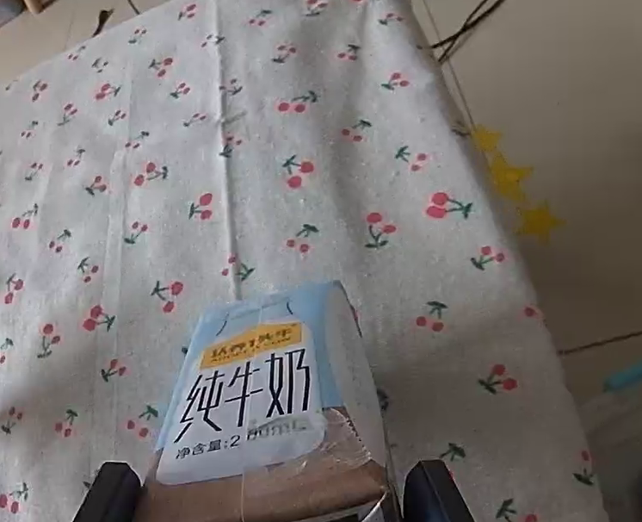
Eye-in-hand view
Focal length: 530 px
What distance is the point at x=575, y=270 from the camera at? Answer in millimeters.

Depth: 523 mm.

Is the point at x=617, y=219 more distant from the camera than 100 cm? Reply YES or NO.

NO

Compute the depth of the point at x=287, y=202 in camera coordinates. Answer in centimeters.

Depth: 27 cm.

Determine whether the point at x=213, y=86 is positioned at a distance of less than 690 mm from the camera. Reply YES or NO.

YES

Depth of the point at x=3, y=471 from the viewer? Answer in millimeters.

Its depth is about 256 mm.

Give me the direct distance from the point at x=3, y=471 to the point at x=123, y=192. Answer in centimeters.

Around 17 cm, point to point.

